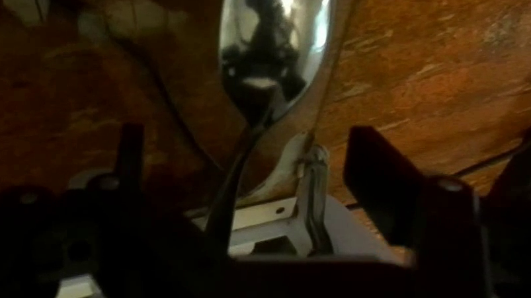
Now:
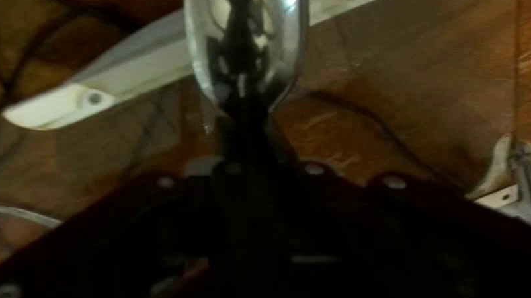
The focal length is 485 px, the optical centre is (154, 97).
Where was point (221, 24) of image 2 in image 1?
moved
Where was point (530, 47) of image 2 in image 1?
[357, 33]
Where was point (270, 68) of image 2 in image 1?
moved
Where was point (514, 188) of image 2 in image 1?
[292, 201]
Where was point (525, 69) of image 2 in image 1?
[345, 59]
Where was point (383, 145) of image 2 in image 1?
[157, 111]
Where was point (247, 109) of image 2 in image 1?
moved
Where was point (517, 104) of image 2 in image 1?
[323, 102]
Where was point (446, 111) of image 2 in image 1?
hidden
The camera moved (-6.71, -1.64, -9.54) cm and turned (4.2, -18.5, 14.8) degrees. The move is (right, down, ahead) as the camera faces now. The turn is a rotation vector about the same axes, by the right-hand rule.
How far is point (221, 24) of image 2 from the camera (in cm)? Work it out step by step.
In image 1: it moved, so can't triangulate
Depth ≈ 14.3 cm
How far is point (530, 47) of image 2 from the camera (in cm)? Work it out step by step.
In image 1: (357, 33)
Lens distortion: small
With the camera's turn undone = (357, 33) rotated by (-4.2, 18.5, -14.8) degrees = (547, -23)
Disparity in y = -23 − 47 = -70 px
Pixels from centre = -23 − 97 = -120 px
Depth = (focal length × move down − pixels from centre × move ahead) ÷ disparity = (485 × (-1.64) − (-120) × (-9.54)) ÷ (-70) = (-795.4 − 1144.8) ÷ (-70) = -1940.2 ÷ (-70) = 27.7 cm
